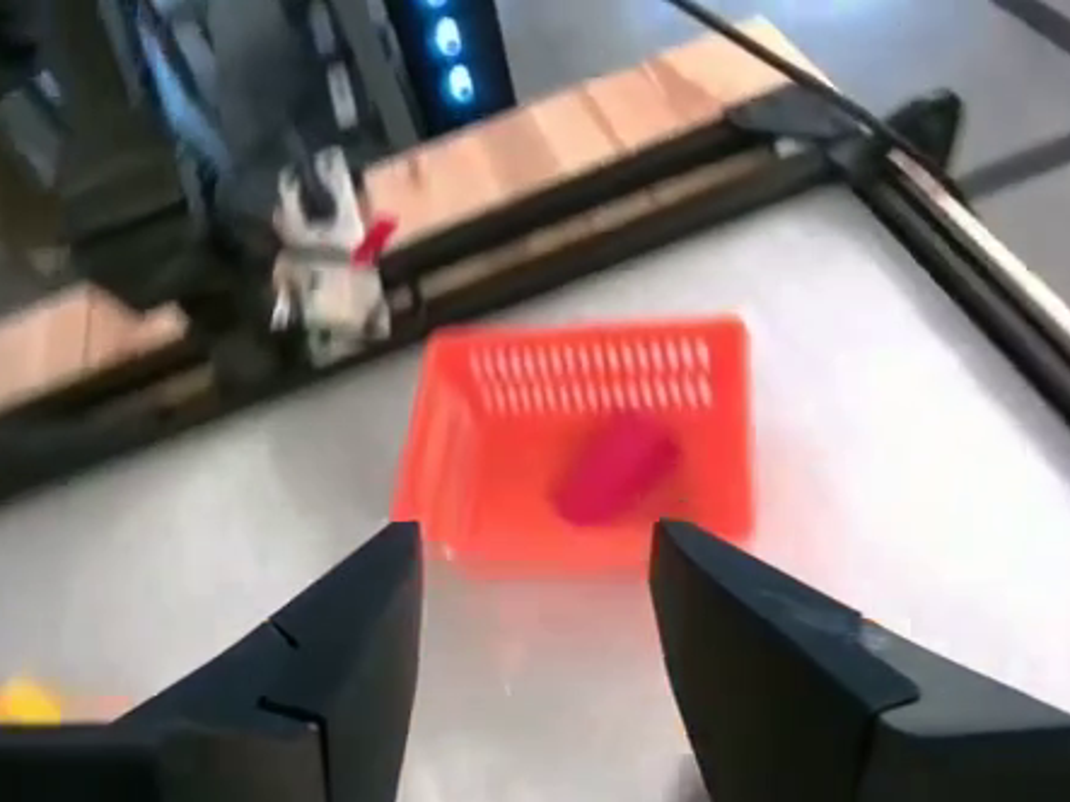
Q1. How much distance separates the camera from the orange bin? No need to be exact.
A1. 40 cm

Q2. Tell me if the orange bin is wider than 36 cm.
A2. No

